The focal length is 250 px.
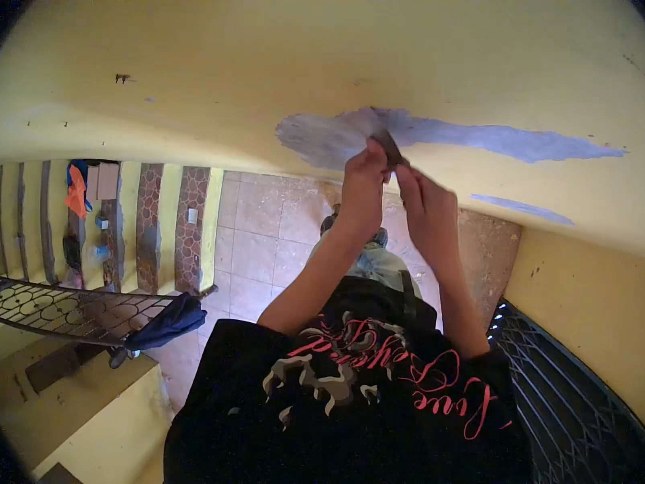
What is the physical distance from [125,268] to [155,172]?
0.859 meters

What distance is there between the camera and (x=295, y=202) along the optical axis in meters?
1.888

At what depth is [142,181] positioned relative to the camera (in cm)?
159.7

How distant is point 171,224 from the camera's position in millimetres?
1758

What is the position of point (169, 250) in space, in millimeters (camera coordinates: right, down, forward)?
(-1313, 78, 1825)

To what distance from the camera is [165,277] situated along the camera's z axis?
6.080ft

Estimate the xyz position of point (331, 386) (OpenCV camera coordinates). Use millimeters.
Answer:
(8, 148, 223)

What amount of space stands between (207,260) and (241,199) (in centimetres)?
59.0

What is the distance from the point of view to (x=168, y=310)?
1.404m

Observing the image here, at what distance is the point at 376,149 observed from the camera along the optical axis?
0.870 ft

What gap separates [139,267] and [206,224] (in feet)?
2.505

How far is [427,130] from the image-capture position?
239 millimetres

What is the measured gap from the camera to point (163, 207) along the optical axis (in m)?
1.625

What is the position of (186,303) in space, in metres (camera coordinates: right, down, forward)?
(-0.953, 0.434, 1.507)

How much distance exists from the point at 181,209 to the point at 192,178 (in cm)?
26.9

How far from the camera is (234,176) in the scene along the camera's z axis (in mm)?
1924
